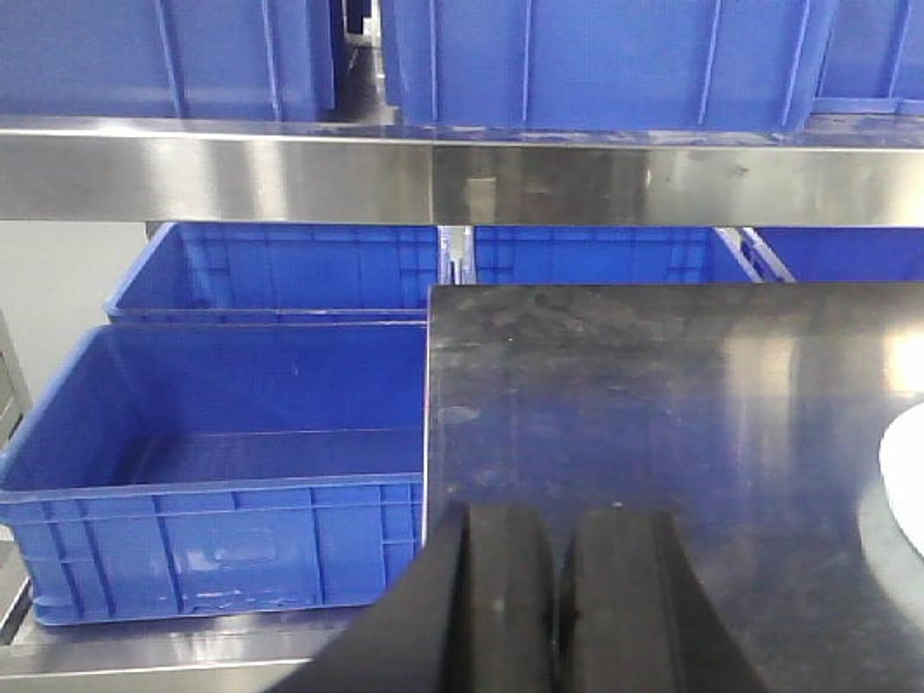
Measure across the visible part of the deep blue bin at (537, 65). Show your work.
Real span: about 30.3 cm
Edge pixels: (386, 65), (820, 65)
Span in pixels = 820 - 386 = 434 px
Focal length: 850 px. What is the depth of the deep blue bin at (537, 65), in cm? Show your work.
Distance = focal length * real span / span in pixels = 850 * 30.3 / 434 = 59.3 cm
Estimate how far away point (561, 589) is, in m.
0.102
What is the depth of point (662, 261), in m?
1.182
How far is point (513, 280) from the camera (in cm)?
115.0
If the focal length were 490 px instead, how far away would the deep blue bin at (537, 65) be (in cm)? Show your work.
Distance = focal length * real span / span in pixels = 490 * 30.3 / 434 = 34.2 cm
